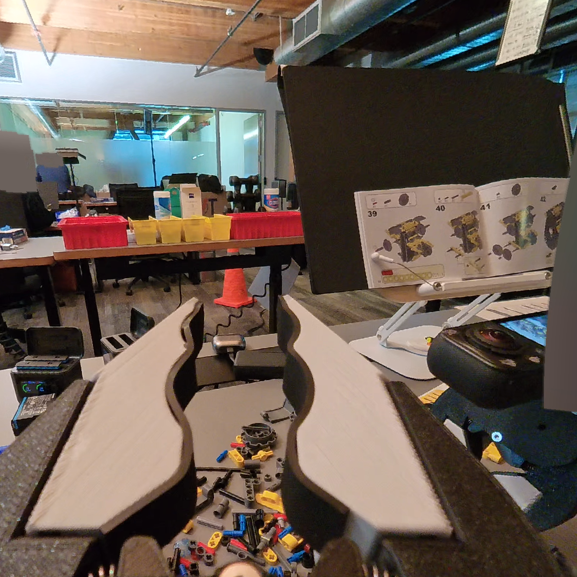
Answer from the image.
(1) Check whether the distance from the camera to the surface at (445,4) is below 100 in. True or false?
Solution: false
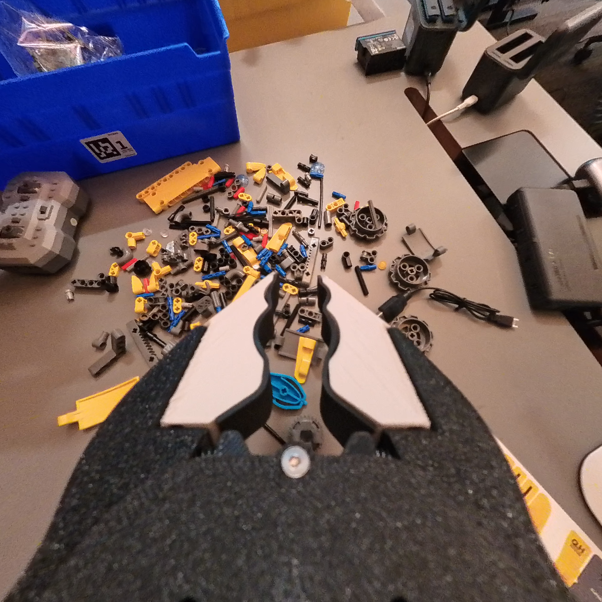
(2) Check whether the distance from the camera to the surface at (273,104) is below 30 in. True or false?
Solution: true
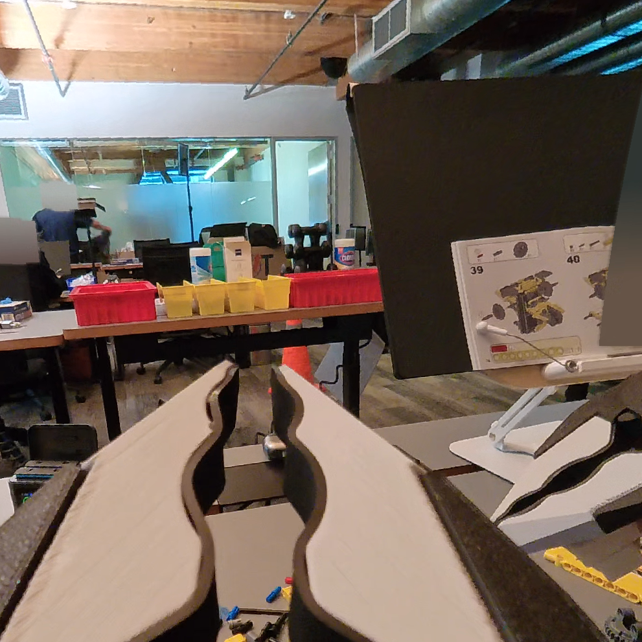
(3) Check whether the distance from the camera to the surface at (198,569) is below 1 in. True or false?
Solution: false
